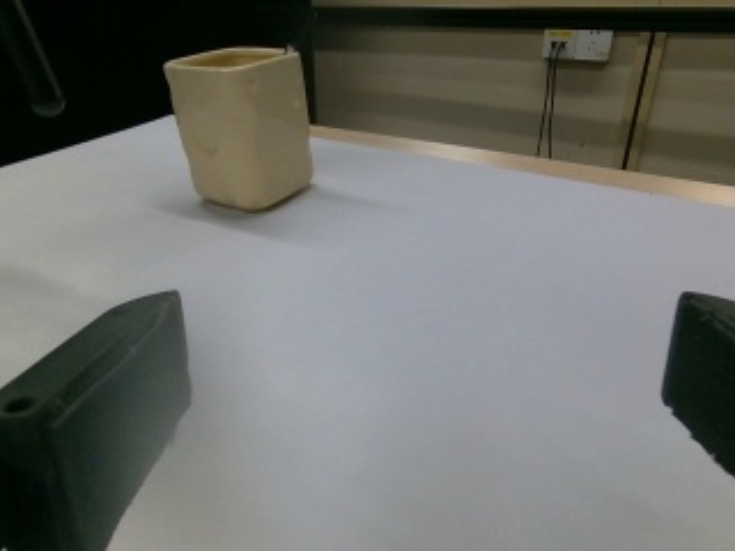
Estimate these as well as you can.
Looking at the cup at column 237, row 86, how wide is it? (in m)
I'd say 0.095 metres.
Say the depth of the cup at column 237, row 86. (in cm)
The depth is 33.6 centimetres.
